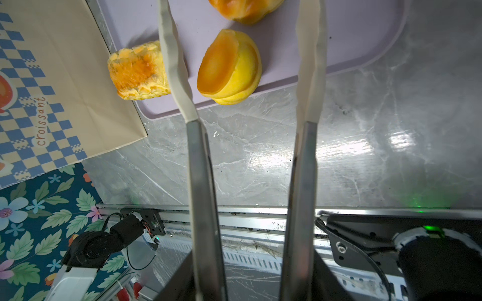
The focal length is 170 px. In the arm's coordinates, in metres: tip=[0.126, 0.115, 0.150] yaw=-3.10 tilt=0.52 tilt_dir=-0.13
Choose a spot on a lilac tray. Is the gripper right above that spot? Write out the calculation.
Lilac tray: pixel (365, 24)
Spot straight below the gripper: (305, 149)
Error right in the picture ≈ 0.037 m
Error up in the picture ≈ 0.120 m
Picture right, in the arm's axes = (cos(yaw), sin(yaw)) = (cos(-3.10), sin(-3.10)) = (-0.999, -0.042)
Picture up, in the arm's axes = (-sin(yaw), cos(yaw)) = (0.042, -0.999)
Move = error right × picture right + error up × picture up = 0.037 × (-0.999, -0.042) + 0.120 × (0.042, -0.999) = (-0.032, -0.121) m
New position = tip + move = (0.126, 0.115) + (-0.032, -0.121) = (0.094, -0.006) m
Length of the move = √((-0.032)² + (-0.121)²) = 0.125 m
Lined up (within 0.02 m)? 0.125 ≥ 0.02, so no
